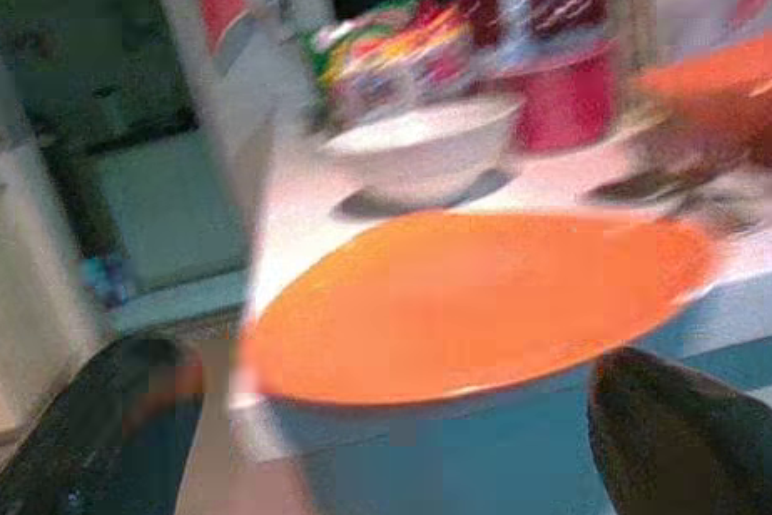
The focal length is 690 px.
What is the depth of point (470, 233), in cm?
44.0
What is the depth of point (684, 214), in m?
0.40
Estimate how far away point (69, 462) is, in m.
0.07
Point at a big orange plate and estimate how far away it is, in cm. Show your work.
Location: (441, 305)
Edges: (256, 322), (708, 281)
Size in the image = sqrt((708 - 256)**2 + (322 - 281)**2) = 454 px
True size ~ 22.3 cm
Depth = focal length * true size / size in the image = 690 * 22.3 / 454 = 33.9 cm
